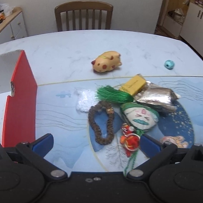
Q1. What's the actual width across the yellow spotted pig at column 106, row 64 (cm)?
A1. I'd estimate 4.9 cm.

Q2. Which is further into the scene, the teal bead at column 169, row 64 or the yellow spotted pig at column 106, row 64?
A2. The teal bead is further.

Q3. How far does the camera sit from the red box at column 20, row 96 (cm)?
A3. Its depth is about 18.8 cm.

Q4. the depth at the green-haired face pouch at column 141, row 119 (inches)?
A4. Roughly 8.5 in from the viewpoint.

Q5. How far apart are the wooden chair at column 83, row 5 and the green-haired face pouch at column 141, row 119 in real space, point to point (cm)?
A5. My estimate is 97.6 cm.

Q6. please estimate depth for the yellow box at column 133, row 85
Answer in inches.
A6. 10.8 in, roughly.

